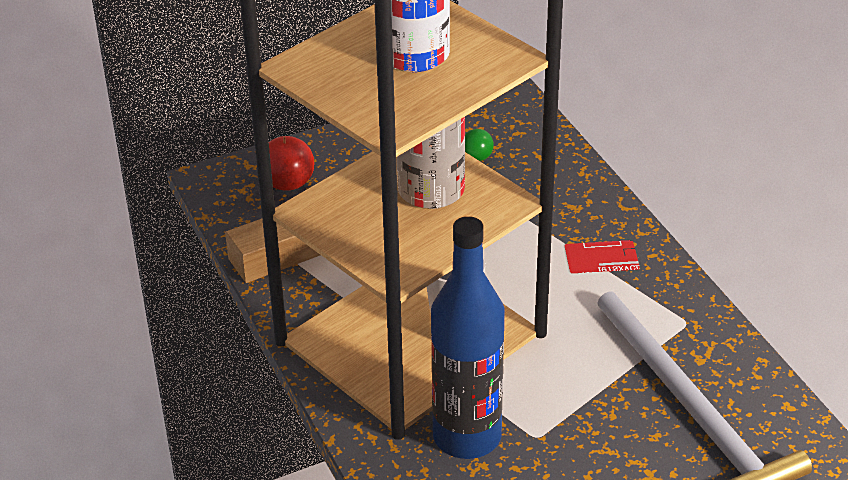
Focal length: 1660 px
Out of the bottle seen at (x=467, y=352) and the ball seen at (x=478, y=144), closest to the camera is the bottle.
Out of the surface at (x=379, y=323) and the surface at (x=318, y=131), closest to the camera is the surface at (x=379, y=323).
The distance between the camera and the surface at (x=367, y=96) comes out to 5 feet.
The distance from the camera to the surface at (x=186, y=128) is 8 feet.
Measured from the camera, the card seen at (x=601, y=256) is 7 feet away.
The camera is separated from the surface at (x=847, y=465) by 6 feet.
